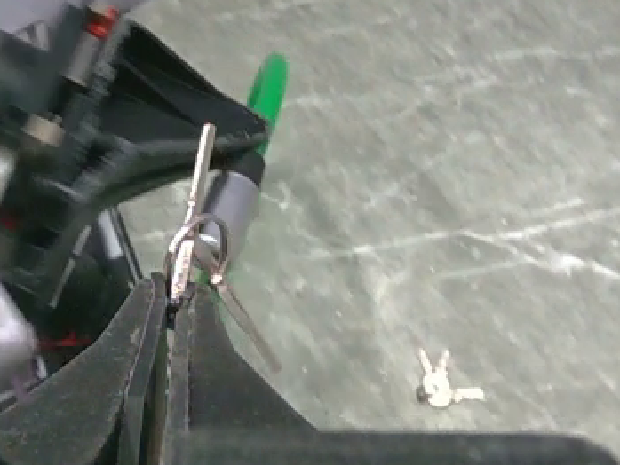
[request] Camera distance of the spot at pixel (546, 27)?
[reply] Maybe 59.8 cm.
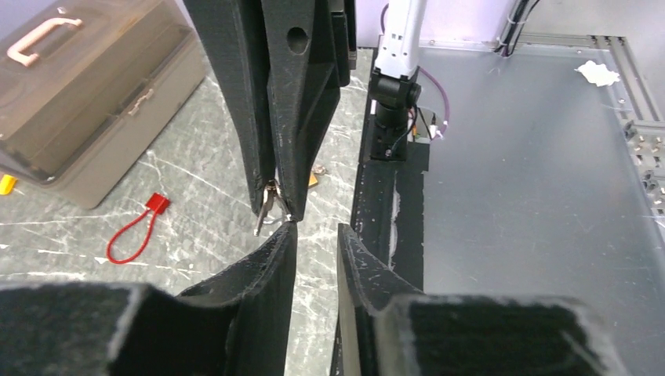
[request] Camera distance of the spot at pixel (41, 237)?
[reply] Maybe 60.9 cm.
